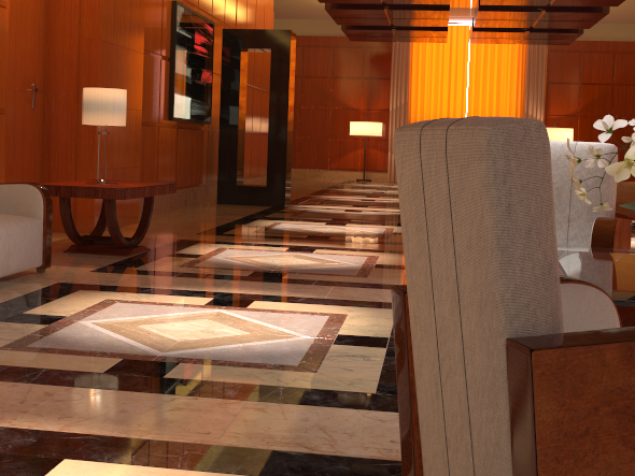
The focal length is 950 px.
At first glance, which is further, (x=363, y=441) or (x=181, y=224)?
(x=181, y=224)

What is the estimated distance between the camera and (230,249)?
26.0 feet

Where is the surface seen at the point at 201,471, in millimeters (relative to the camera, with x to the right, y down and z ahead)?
(-316, 634, 2635)

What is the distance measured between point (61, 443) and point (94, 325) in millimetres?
1784

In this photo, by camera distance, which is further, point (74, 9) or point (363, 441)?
point (74, 9)

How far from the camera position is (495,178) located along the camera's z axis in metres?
1.68

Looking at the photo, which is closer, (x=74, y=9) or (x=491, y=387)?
(x=491, y=387)

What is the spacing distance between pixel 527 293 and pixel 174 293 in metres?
4.05

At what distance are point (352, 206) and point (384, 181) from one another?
428 inches

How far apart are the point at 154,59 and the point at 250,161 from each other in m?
6.01

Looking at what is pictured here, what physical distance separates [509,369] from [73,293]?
161 inches

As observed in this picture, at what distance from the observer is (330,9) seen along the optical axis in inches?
650

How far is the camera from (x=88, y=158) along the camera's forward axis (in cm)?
870

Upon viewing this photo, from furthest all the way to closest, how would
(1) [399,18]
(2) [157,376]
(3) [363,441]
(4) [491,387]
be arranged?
1. (1) [399,18]
2. (2) [157,376]
3. (3) [363,441]
4. (4) [491,387]

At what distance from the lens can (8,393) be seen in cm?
331

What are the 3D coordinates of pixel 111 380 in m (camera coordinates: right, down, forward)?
(-0.76, 0.53, 3.54)

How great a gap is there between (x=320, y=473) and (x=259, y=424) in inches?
18.2

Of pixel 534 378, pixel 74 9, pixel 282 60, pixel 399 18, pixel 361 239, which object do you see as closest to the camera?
pixel 534 378

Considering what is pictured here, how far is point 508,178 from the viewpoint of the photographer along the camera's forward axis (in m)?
1.68

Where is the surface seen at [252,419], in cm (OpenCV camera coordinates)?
(-21, 59, 314)

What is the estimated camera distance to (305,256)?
768cm

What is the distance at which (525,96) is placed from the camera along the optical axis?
78.7 feet

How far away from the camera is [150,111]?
10.7 metres
